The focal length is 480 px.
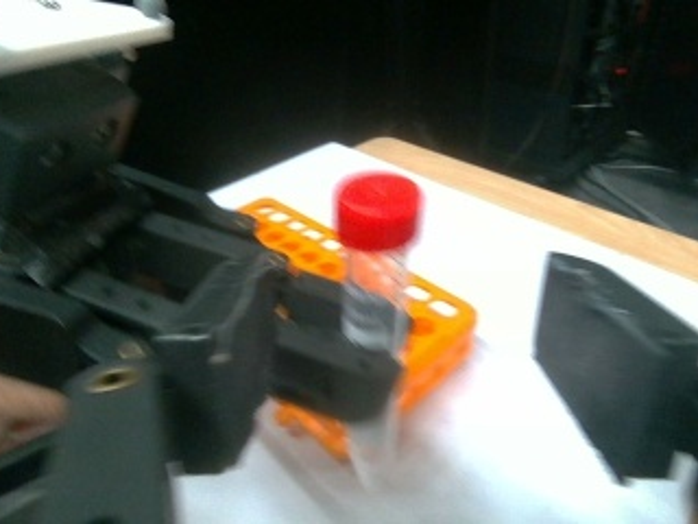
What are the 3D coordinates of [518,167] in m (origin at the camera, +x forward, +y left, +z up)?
(1.602, -0.578, 0.324)

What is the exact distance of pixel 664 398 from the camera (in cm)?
5.9

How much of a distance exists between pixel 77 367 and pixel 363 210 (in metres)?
0.081

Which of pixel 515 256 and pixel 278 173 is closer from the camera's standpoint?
pixel 515 256

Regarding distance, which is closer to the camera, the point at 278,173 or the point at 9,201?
the point at 9,201

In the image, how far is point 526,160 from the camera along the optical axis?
1.588 meters

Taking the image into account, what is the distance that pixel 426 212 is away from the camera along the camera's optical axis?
0.495 meters

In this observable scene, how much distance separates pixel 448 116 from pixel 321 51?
0.494 m

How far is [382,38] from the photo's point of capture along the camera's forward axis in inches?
60.47

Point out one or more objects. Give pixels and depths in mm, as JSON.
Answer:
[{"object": "tube", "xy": [374, 284], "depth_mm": 112}]

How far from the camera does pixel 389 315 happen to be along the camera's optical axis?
12.0 cm

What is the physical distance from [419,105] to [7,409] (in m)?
1.681

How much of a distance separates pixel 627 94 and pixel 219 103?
1.546m

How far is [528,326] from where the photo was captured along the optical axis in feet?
1.154

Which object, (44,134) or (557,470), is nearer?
(44,134)

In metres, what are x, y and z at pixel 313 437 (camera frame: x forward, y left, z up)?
(0.292, 0.022, -0.108)

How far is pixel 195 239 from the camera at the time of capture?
0.506 ft

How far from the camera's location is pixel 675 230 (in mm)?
1469
